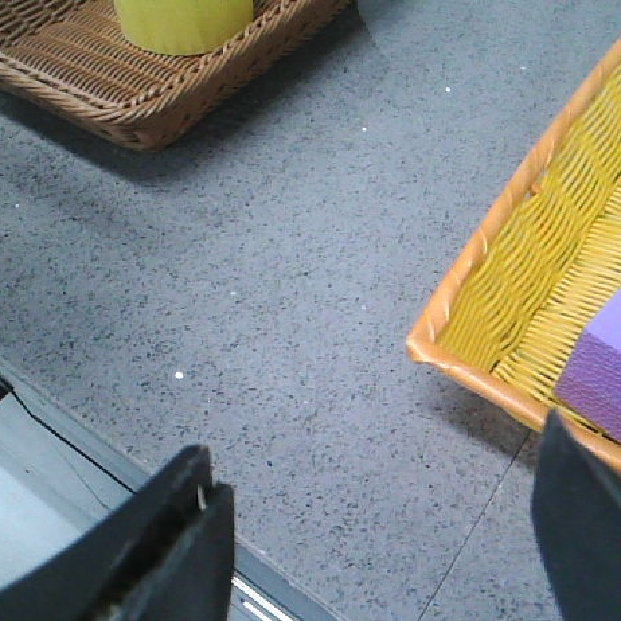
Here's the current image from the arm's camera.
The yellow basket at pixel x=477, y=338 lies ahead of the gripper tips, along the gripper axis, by 0.220 metres.
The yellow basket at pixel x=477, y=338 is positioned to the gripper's right.
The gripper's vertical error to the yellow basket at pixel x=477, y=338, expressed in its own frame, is 0.065 metres down.
